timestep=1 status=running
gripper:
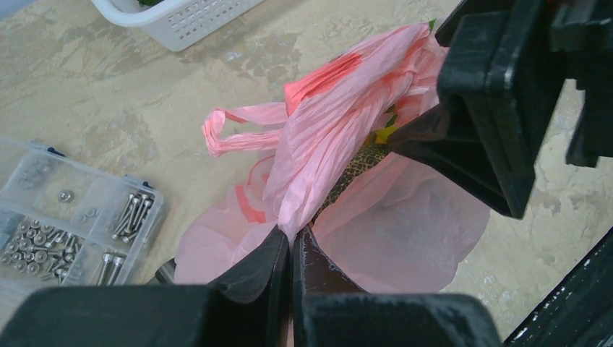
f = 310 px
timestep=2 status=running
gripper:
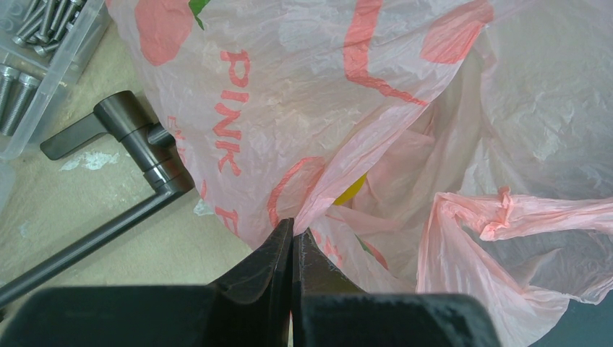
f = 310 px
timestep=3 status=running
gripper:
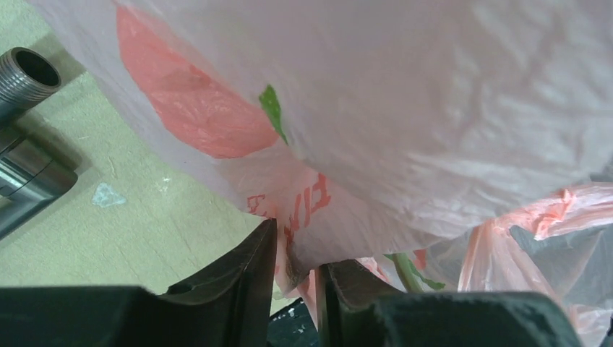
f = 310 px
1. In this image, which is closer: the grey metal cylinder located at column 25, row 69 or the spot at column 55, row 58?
the grey metal cylinder located at column 25, row 69
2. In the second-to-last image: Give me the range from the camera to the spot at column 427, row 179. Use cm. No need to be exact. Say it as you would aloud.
twenty-seven centimetres
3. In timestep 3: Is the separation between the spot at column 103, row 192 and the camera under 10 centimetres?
no
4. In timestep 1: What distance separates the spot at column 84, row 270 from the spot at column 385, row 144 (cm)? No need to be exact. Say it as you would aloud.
thirty-four centimetres
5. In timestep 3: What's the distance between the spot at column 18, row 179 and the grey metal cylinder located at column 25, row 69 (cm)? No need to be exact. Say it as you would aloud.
five centimetres
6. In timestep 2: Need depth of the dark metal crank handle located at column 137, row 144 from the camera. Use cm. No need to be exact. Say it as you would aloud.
twenty-three centimetres
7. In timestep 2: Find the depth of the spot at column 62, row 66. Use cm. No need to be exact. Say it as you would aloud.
twenty centimetres
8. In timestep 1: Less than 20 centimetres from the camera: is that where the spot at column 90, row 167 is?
no
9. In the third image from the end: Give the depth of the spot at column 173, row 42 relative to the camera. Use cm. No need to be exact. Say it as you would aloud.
thirty-seven centimetres
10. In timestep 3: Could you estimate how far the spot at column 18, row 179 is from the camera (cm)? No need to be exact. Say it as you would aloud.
fifteen centimetres
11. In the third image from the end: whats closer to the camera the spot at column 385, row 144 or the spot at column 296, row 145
the spot at column 296, row 145
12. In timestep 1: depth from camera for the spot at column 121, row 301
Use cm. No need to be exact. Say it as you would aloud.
three centimetres
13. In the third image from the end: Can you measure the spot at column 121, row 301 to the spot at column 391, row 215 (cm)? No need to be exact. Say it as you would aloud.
twenty-one centimetres
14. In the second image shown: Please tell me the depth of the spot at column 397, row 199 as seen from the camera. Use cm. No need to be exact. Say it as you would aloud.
twenty-eight centimetres
